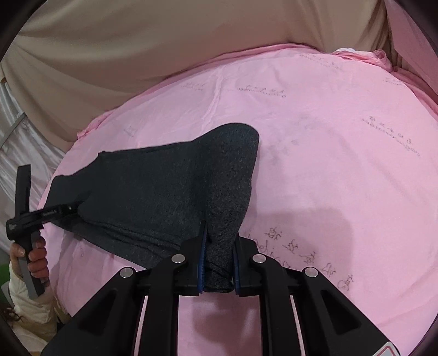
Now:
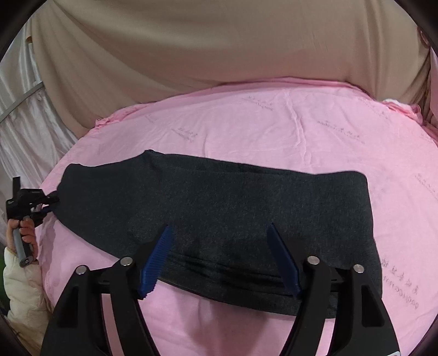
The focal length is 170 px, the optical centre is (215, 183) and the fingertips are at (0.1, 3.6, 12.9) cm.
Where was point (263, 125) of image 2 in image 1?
[187, 107]
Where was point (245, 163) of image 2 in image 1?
[152, 146]
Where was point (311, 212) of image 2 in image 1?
[182, 173]
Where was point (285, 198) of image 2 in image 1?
[165, 167]
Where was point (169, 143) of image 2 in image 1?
[118, 141]
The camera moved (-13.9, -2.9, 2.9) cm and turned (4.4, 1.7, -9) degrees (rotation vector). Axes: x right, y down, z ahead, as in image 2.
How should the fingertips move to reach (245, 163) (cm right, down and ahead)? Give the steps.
In image 1: (152, 146)
Lens distortion: small
With the camera's turn undone = (152, 146) rotated by (-4.4, -1.7, 9) degrees = (153, 149)
Disparity in x = 153 − 245 = -92 px
Pixels from centre = 153 − 215 = -62 px
Depth = (focal length × move right − pixels from centre × move ahead) ÷ disparity = (170 × (-13.9) − (-62) × 2.9) ÷ (-92) = (-2363 − (-179.8)) ÷ (-92) = -2183.2 ÷ (-92) = 23.7 cm
Right of the camera = (x − centre x) × depth ÷ focal length = (245 − 215) × 23.7 ÷ 170 = 4.2 cm
Down from the camera = (y − centre y) × depth ÷ focal length = (163 − 183) × 23.7 ÷ 170 = -2.8 cm
Offset = (right, down, depth) − fingertips = (4.2, -2.8, 23.7) − (0.1, 3.6, 12.9) = (4.1, -6.4, 10.8) cm
Is that point where the fingertips would close? no
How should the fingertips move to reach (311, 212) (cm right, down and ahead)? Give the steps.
In image 1: (182, 173)
Lens distortion: too large to triangulate
Depth by eye ≈ 16.2 cm
Right of the camera ≈ 10.5 cm
Down from the camera ≈ 3.1 cm
Offset = (right, down, depth) − fingertips = (10.5, 3.1, 16.2) − (0.1, 3.6, 12.9) = (10.4, -0.5, 3.3) cm
Is that point where the fingertips would close? no
